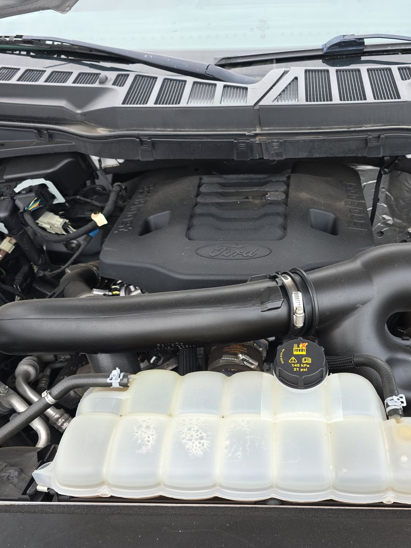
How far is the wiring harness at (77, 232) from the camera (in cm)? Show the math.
Edges: (23, 218), (122, 188)
Actual span ≈ 18.8 cm
Span in pixels = √((122 − 23)² + (218 − 188)²) = 103 px
Focal length ≈ 490 px
Depth = focal length × actual span ÷ span in pixels = 490 × 18.8 ÷ 103 = 89.4 cm
